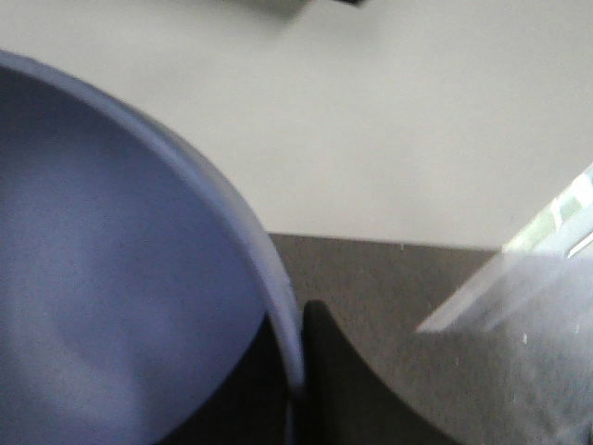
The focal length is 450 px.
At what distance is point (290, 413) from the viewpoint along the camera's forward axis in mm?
87

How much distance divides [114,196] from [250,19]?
0.25 metres

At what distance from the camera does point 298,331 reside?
9.7cm

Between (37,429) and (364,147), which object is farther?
(364,147)

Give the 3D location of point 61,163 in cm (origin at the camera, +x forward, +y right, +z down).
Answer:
(13.7, -7.2, -1.5)

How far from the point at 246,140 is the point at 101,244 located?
0.985 feet

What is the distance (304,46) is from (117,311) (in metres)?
0.29

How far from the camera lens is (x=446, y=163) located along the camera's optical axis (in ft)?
1.69

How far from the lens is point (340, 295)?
1.728ft

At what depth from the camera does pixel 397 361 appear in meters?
0.49

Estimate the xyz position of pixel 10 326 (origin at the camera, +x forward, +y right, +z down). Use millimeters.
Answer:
(154, -98, 38)

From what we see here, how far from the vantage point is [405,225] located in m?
0.60

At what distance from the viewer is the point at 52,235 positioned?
149 millimetres

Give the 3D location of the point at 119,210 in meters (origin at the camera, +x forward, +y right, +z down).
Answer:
(0.143, -0.057, -0.001)

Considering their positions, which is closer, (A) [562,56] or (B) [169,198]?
(B) [169,198]

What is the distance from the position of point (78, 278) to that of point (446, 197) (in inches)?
19.25

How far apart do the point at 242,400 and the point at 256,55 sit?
1.116 ft

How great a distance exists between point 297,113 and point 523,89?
0.23m

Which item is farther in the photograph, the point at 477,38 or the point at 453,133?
the point at 453,133

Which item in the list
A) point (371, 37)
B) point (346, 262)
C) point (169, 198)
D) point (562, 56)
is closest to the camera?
point (169, 198)

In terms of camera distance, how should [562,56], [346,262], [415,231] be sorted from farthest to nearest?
[415,231] > [346,262] > [562,56]

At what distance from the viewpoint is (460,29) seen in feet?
1.27

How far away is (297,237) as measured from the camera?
565 millimetres
